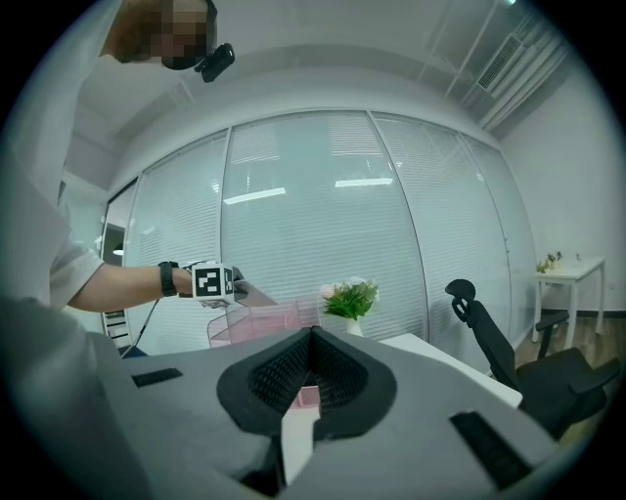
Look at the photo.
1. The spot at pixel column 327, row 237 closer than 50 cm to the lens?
no
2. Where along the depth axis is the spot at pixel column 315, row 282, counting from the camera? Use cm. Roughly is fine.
~69 cm
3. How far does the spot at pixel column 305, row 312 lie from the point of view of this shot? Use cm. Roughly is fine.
~64 cm
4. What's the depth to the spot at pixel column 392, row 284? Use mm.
~686 mm
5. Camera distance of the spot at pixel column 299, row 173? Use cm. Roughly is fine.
~79 cm
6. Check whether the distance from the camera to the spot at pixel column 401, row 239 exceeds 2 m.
no
